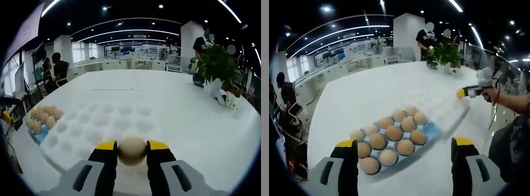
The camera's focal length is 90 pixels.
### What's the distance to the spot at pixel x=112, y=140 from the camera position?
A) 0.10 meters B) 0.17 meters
B) 0.17 meters

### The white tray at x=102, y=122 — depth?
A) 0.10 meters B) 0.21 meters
B) 0.21 meters

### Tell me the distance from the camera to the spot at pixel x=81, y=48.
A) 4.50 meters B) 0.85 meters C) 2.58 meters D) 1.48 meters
A) 4.50 meters

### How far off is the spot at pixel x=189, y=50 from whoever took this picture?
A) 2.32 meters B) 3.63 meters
A) 2.32 meters

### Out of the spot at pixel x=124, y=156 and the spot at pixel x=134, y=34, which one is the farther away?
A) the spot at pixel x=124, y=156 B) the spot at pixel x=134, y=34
B) the spot at pixel x=134, y=34

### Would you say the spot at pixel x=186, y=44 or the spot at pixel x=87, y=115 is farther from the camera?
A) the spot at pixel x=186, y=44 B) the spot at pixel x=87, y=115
A) the spot at pixel x=186, y=44

